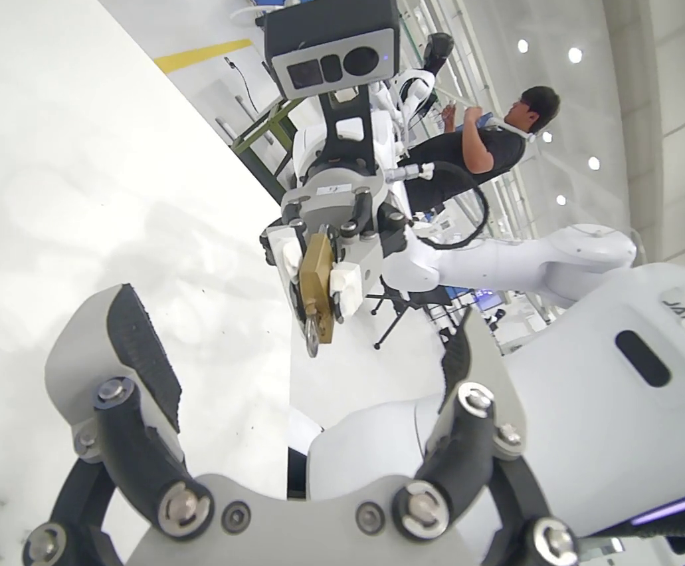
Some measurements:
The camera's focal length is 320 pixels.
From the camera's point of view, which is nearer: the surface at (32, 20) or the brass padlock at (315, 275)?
The brass padlock at (315, 275).
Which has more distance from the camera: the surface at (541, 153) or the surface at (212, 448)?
The surface at (541, 153).
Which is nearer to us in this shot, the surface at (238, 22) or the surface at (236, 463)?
The surface at (236, 463).
